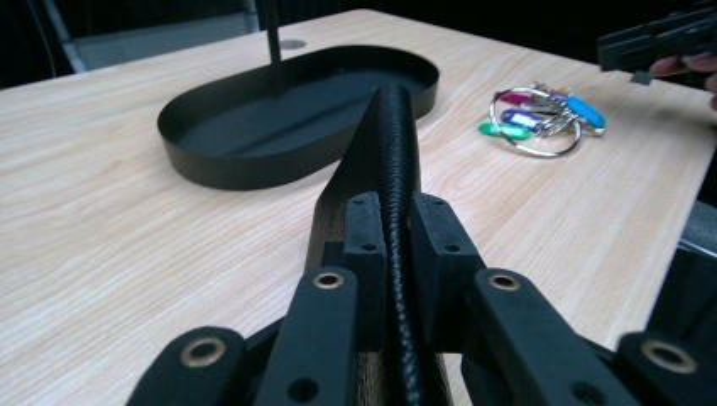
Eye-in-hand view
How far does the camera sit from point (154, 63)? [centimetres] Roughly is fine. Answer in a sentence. Point (154, 63) sits 49 centimeters from the camera.
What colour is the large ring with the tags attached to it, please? Silver
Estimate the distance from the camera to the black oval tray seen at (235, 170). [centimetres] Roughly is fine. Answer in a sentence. The distance from the camera to the black oval tray seen at (235, 170) is 27 centimeters.
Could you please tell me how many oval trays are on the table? One
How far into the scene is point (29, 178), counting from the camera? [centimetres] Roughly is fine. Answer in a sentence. Point (29, 178) lies at roughly 29 centimeters from the camera.
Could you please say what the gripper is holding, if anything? A dark, leather-like item with a stitched edge
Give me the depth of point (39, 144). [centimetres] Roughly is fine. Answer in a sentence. From the lens, point (39, 144) is about 33 centimeters away.
